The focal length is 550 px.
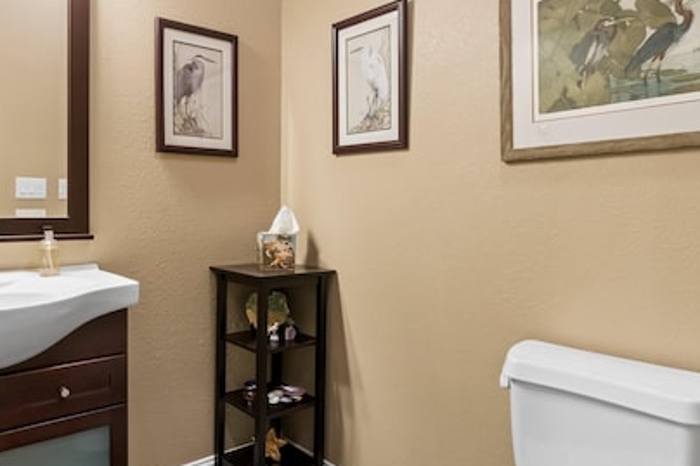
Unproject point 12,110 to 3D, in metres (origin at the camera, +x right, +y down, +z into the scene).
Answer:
(-1.05, -0.38, 1.60)

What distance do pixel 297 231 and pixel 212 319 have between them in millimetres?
474

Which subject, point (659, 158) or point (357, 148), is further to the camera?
point (357, 148)

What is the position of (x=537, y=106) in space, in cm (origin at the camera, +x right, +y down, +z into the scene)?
(48, -33, 146)

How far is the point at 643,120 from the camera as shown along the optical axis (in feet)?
4.23

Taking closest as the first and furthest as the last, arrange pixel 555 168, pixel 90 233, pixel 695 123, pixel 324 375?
pixel 695 123 → pixel 555 168 → pixel 90 233 → pixel 324 375

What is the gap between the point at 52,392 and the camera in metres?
1.35

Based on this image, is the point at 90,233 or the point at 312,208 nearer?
the point at 90,233

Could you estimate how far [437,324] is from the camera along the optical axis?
173 centimetres

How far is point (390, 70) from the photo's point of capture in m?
1.81

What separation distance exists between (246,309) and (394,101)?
98cm

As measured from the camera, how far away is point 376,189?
6.22 feet

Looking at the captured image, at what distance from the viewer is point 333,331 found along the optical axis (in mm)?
2086

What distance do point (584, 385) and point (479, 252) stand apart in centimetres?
51

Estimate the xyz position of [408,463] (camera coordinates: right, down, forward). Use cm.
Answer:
(18, 75, 184)

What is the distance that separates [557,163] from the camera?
1448mm

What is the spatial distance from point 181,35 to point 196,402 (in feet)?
4.52

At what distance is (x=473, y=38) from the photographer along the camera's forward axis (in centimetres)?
160

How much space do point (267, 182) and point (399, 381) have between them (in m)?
0.94

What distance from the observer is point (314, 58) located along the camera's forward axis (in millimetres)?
2108

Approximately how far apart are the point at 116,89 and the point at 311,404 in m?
1.33

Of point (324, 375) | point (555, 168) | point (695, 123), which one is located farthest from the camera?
point (324, 375)

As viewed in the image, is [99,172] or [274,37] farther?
[274,37]
